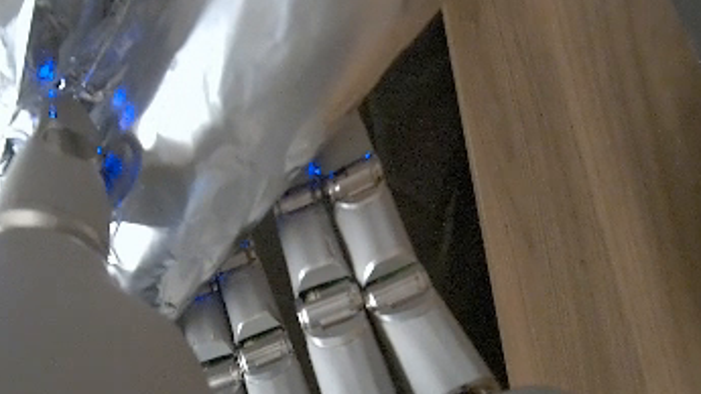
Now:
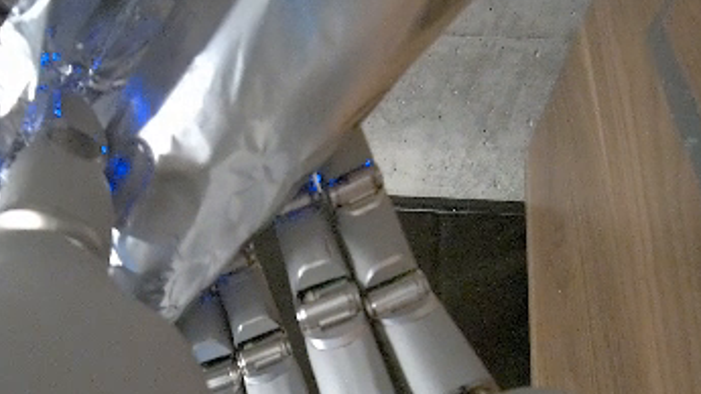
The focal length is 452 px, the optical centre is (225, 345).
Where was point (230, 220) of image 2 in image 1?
moved
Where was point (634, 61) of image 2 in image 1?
out of view
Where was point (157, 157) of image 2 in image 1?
moved
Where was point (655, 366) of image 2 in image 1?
[558, 39]
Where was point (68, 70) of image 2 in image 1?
moved
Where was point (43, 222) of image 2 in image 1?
on the gripper
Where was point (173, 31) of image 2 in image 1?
moved
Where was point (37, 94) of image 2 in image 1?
moved
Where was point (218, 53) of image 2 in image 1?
moved
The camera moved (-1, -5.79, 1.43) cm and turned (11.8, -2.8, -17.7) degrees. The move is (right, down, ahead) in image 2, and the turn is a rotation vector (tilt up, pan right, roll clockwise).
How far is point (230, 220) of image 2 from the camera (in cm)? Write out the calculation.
In image 1: it moved, so can't triangulate
Depth ≈ 10.6 cm
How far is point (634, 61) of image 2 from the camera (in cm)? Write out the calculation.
In image 1: out of view, so can't triangulate
Depth ≈ 40.5 cm
